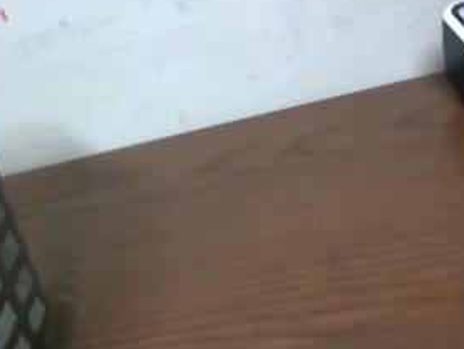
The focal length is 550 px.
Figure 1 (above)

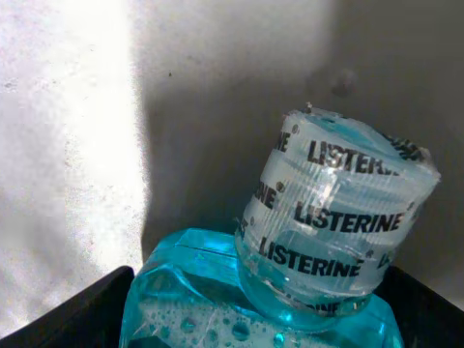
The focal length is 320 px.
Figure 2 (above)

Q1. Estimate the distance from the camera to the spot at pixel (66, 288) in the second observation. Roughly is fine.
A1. Approximately 12 cm

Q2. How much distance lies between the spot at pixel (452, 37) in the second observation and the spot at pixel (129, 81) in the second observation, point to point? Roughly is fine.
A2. Approximately 8 cm

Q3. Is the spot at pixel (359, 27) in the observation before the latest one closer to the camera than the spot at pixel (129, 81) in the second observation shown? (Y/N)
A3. N

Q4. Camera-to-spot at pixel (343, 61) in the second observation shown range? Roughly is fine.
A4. Approximately 8 cm

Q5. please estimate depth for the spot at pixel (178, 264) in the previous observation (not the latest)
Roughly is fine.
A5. Approximately 41 cm

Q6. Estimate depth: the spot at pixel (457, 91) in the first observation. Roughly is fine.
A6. Approximately 52 cm

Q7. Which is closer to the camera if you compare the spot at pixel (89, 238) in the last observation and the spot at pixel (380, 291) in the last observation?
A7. The spot at pixel (380, 291) in the last observation

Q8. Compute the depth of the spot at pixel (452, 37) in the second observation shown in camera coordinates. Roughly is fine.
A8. Approximately 7 cm

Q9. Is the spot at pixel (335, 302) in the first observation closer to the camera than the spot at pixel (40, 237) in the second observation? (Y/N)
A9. N

